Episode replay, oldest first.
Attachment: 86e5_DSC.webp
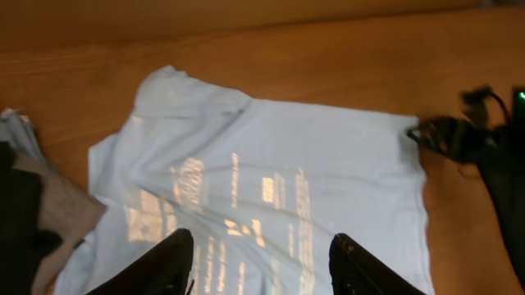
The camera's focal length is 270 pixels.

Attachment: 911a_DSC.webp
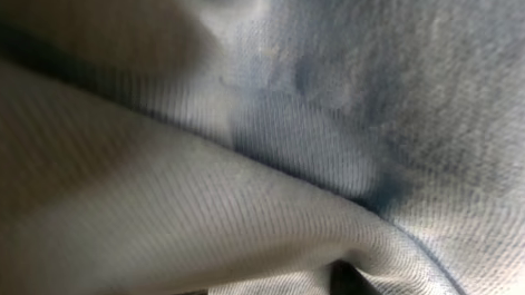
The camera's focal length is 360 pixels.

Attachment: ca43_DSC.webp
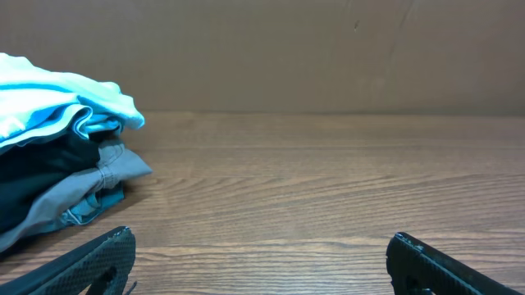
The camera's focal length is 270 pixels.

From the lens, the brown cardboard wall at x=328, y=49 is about 54.9cm away.
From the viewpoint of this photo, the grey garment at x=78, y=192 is 27.1cm away.
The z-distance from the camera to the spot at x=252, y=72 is 56.2cm.
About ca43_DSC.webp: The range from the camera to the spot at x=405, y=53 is 57.9cm.
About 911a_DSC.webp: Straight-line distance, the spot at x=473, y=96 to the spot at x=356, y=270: 4.9cm.
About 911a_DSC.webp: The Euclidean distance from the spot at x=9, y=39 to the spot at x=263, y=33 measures 4.0cm.
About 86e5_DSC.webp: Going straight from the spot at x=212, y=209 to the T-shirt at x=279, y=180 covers 12.7cm.
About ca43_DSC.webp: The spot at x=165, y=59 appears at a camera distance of 52.4cm.
